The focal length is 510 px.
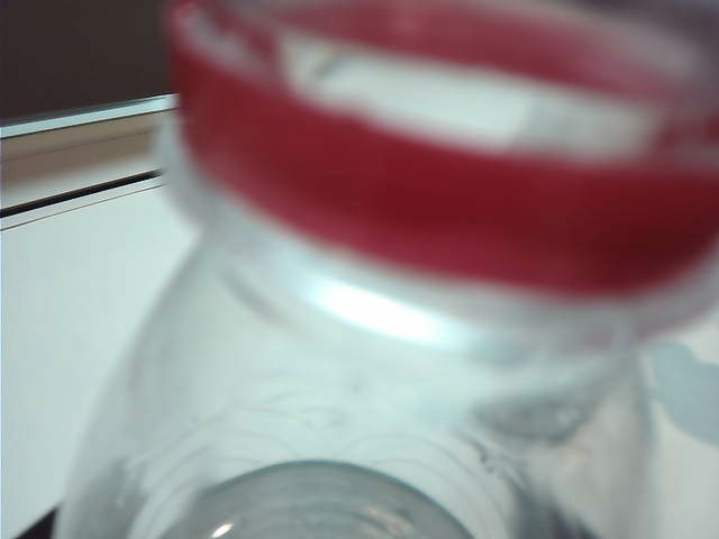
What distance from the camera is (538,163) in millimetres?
631

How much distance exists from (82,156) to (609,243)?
0.571 metres

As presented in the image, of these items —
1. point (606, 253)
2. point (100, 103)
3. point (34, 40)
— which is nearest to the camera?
point (34, 40)

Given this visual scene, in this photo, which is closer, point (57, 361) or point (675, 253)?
point (57, 361)

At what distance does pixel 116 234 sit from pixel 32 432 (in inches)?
6.97

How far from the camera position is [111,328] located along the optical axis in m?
0.301

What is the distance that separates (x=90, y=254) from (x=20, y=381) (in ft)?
0.384

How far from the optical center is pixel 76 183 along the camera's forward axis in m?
0.432

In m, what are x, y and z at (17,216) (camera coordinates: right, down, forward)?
(-0.262, -0.041, 0.382)

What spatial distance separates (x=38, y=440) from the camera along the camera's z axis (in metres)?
0.236

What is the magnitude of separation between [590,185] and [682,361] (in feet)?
1.077

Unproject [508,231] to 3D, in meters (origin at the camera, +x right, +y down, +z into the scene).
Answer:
(0.164, -0.046, 0.601)

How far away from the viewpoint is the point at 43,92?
0.467m

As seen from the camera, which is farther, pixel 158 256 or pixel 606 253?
pixel 606 253

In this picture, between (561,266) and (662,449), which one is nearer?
(662,449)

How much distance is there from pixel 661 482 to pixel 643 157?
51.5 centimetres

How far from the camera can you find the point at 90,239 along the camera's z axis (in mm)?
370

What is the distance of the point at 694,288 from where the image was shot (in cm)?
59.9

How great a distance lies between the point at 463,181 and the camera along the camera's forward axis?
620 mm

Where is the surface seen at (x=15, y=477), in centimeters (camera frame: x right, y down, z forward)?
(-15.3, 9.0, 22.0)

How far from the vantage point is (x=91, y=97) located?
50.4 centimetres

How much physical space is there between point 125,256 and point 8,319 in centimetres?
8.3

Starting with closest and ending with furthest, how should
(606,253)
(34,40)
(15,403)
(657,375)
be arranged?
(15,403), (657,375), (34,40), (606,253)
